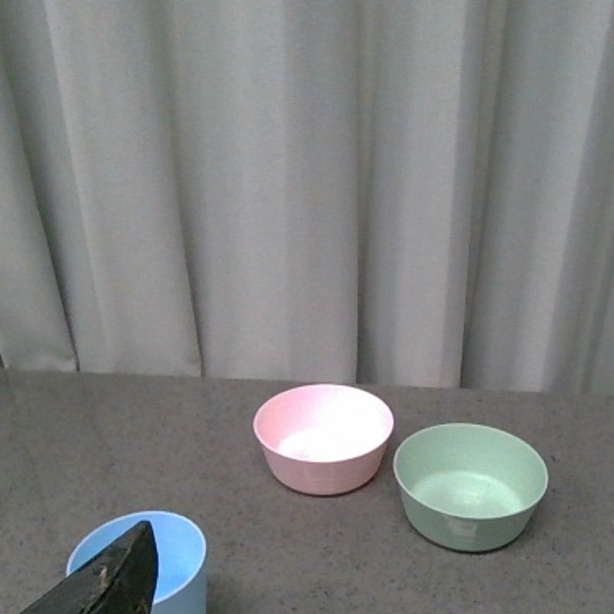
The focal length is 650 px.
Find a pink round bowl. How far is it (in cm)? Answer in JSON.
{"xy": [325, 433], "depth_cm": 61.4}
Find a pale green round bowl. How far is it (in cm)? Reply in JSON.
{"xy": [474, 482], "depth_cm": 55.2}
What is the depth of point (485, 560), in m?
0.483
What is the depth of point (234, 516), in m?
0.524
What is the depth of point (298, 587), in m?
0.461
